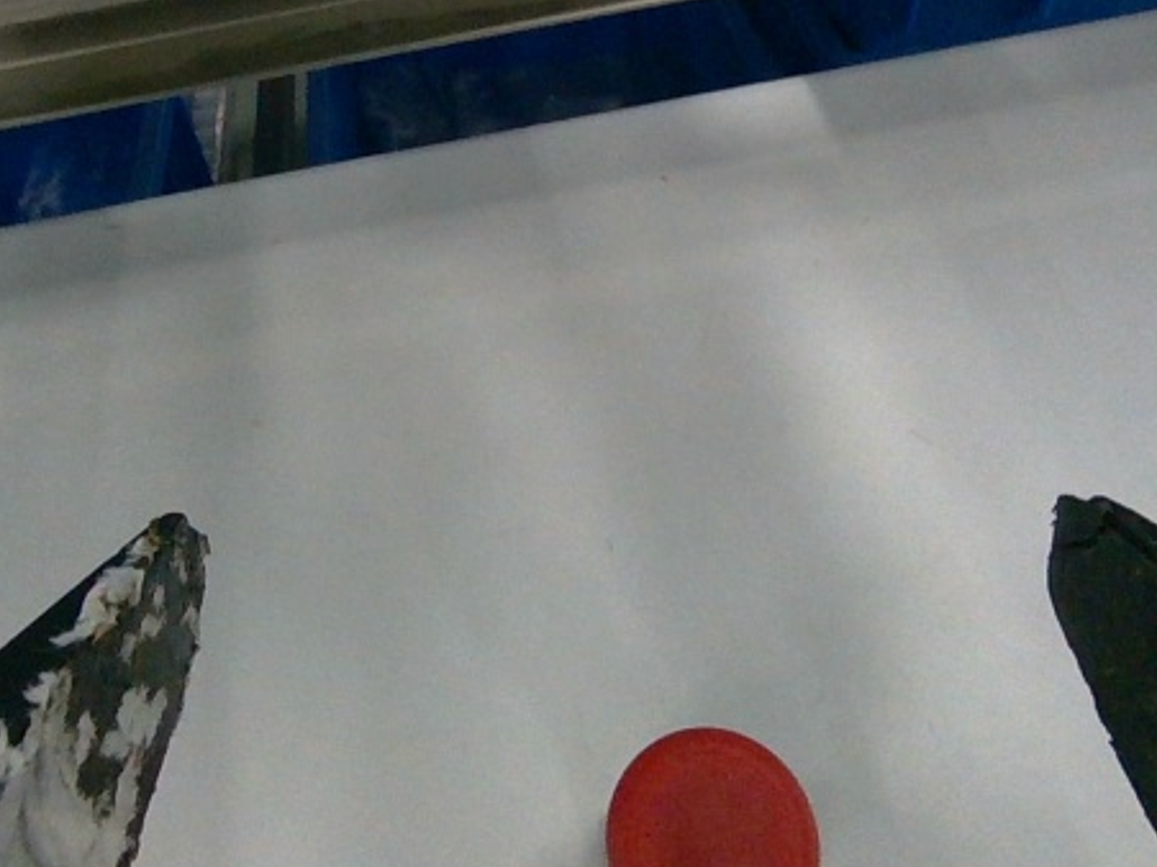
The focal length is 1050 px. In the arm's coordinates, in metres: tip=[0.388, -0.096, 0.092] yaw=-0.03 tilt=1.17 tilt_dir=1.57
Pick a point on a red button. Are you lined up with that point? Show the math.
Red button: pixel (711, 824)
Where the gripper would land if lowered straight down: (648, 790)
Gap right in the picture: about 0.010 m
Gap up in the picture: about -0.007 m
Picture right, in the arm's axes = (cos(yaw), sin(yaw)) = (cos(-0.03), sin(-0.03)) = (1.000, -0.030)
Picture up, in the arm's axes = (-sin(yaw), cos(yaw)) = (0.030, 1.000)
Move = gap right * picture right + gap up * picture up = 0.010 * (1.000, -0.030) + (-0.007) * (0.030, 1.000) = (0.010, -0.007) m
Goal = tip + move = (0.388, -0.096) + (0.010, -0.007) = (0.398, -0.103) m
Length of the move = sqrt(0.010^2 + (-0.007)^2) = 0.012 m
Lined up (within 0.02 m)? 0.012 < 0.02, so yes
